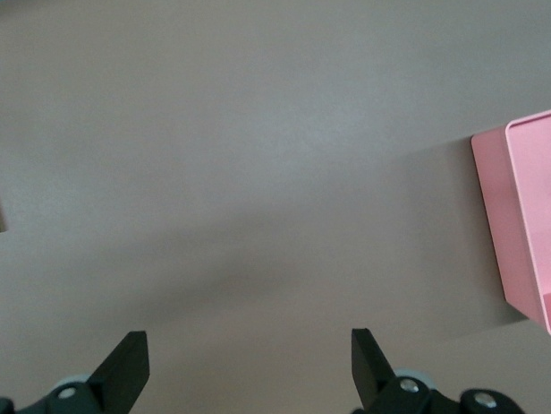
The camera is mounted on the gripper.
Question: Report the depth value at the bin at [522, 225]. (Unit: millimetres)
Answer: 493

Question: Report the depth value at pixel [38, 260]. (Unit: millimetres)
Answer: 577

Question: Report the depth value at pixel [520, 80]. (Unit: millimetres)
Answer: 564

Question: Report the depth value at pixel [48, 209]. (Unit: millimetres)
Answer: 571

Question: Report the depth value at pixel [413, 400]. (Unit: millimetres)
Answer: 97

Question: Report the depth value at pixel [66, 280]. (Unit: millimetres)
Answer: 581

